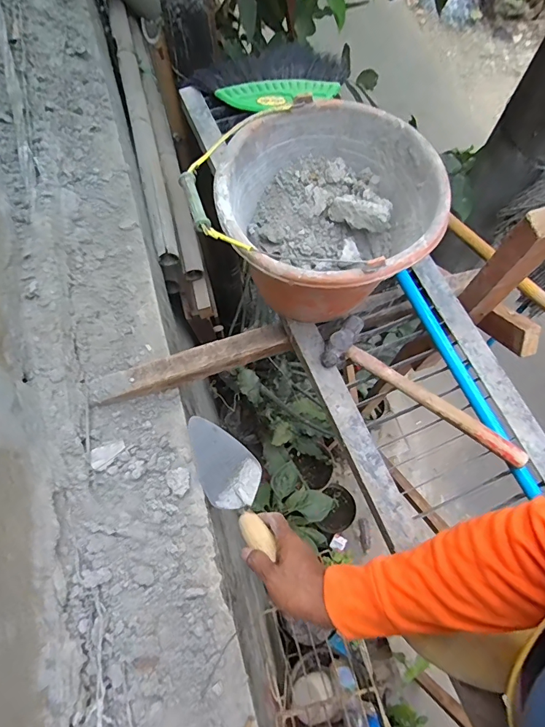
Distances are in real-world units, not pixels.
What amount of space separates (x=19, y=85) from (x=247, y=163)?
0.59 m

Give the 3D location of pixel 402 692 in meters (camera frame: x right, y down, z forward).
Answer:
(0.475, 1.205, 1.502)

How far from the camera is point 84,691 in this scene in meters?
0.47

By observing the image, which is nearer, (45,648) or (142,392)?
(45,648)

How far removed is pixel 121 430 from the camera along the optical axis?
646 millimetres

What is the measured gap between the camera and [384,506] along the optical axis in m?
0.54

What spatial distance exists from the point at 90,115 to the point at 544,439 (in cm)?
106.2

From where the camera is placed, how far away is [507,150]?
1.25m

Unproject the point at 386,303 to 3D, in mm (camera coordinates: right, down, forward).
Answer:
(192, -100, 687)

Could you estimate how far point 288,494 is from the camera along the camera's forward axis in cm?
143.4

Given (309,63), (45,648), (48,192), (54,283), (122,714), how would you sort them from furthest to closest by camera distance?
1. (309,63)
2. (48,192)
3. (54,283)
4. (122,714)
5. (45,648)

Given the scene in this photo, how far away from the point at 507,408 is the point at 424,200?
319mm

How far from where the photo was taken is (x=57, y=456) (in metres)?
0.56

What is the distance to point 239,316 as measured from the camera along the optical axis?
7.011 feet

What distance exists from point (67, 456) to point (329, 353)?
1.289ft

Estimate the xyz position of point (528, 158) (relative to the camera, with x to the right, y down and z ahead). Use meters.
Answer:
(0.773, -0.620, 1.240)

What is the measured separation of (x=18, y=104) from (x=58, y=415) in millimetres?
611

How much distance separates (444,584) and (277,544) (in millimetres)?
197

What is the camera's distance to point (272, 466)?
1791mm

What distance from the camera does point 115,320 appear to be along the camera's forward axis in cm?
73.0

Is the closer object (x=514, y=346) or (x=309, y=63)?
(x=514, y=346)

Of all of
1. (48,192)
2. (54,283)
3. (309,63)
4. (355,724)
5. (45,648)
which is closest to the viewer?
(45,648)
